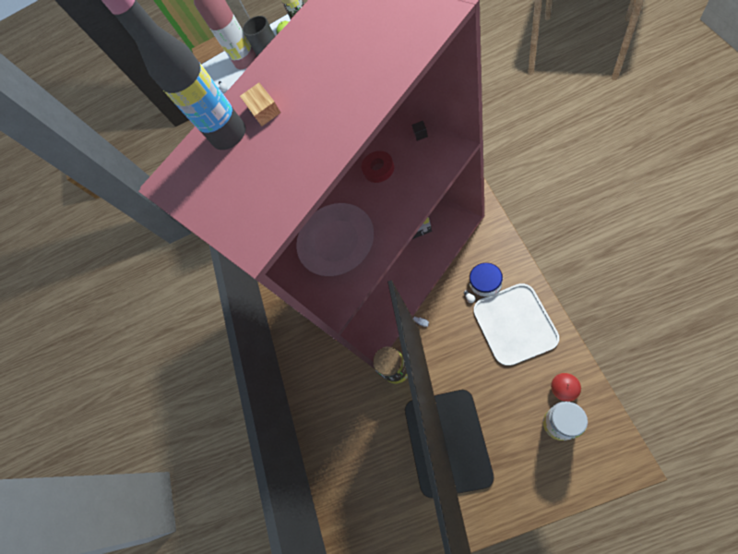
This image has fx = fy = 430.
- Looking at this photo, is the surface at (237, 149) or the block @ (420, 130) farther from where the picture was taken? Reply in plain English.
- Comparing the block @ (420, 130) and the surface at (237, 149), the more distant object is the block @ (420, 130).
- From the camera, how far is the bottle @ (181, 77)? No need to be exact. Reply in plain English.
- From where the picture was taken, the bottle @ (181, 77) is about 538 mm away.
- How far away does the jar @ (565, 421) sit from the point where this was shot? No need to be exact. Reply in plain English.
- The camera sees the jar @ (565, 421) at a depth of 846 mm.
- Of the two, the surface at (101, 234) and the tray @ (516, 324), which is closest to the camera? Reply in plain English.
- Between the surface at (101, 234) and the tray @ (516, 324), the one more in the foreground is the tray @ (516, 324).
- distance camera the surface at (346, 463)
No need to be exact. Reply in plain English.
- From the lens, the surface at (346, 463) is about 1059 mm away.
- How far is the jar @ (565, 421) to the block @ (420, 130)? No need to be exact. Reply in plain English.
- From the jar @ (565, 421) to the block @ (420, 130) it is 668 mm.
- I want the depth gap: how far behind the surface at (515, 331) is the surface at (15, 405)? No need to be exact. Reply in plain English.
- Subtracting the depth of the surface at (515, 331) from that of the surface at (15, 405) gives 1132 mm.
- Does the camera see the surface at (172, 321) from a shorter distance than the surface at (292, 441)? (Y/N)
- N.
